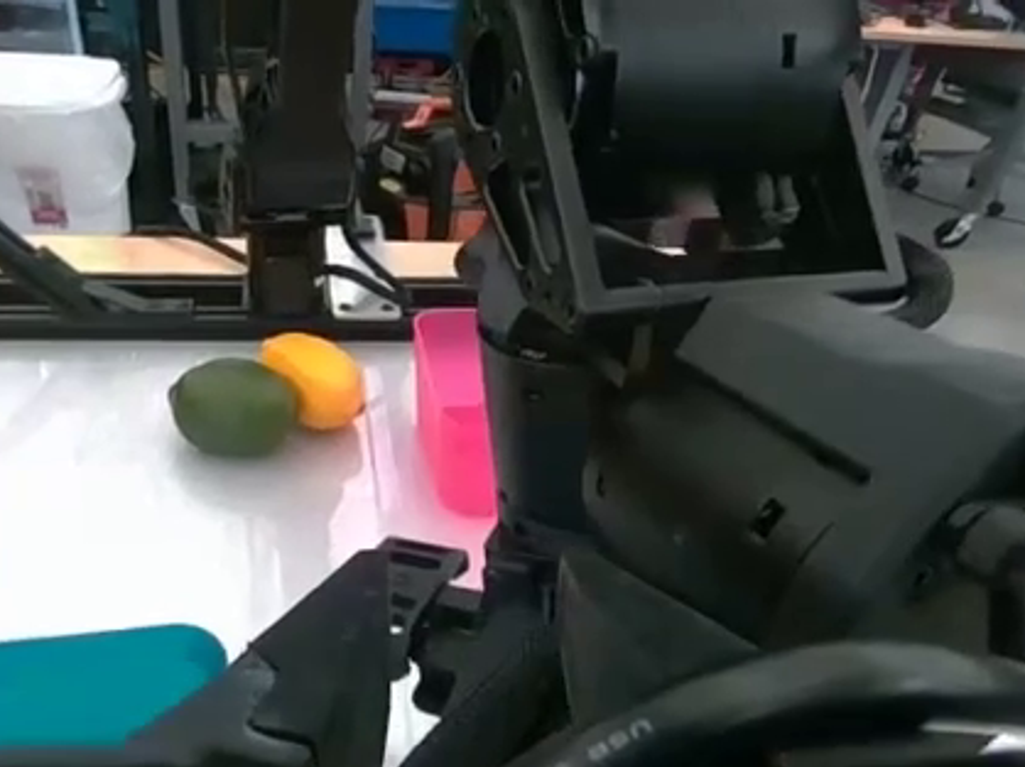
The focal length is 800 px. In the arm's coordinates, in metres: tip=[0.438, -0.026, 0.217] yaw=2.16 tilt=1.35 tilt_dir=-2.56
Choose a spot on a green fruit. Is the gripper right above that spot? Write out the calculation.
Green fruit: at (234, 400)
Where the gripper would land: below the picture
Error right in the picture ~ -0.102 m
Error up in the picture ~ 0.306 m
Picture right, in the arm's axes = (cos(yaw), sin(yaw)) = (cos(2.16), sin(2.16)) = (-0.556, 0.831)
Picture up, in the arm's axes = (-sin(yaw), cos(yaw)) = (-0.831, -0.556)
Move = error right * picture right + error up * picture up = -0.102 * (-0.556, 0.831) + 0.306 * (-0.831, -0.556) = (-0.198, -0.255) m
Target = tip + move = (0.438, -0.026) + (-0.198, -0.255) = (0.240, -0.281) m
Length of the move = sqrt((-0.198)**2 + (-0.255)**2) = 0.323 m
Lined up (within 0.02 m)? 0.323 >= 0.02, so no
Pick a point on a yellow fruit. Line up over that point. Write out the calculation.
Yellow fruit: at (315, 366)
Where the gripper would land: below the picture
Error right in the picture ~ -0.059 m
Error up in the picture ~ 0.336 m
Picture right, in the arm's axes = (cos(yaw), sin(yaw)) = (cos(2.16), sin(2.16)) = (-0.556, 0.831)
Picture up, in the arm's axes = (-sin(yaw), cos(yaw)) = (-0.831, -0.556)
Move = error right * picture right + error up * picture up = -0.059 * (-0.556, 0.831) + 0.336 * (-0.831, -0.556) = (-0.246, -0.236) m
Target = tip + move = (0.438, -0.026) + (-0.246, -0.236) = (0.192, -0.262) m
Length of the move = sqrt((-0.246)**2 + (-0.236)**2) = 0.341 m
Already lined up (within 0.02 m)? 0.341 >= 0.02, so no
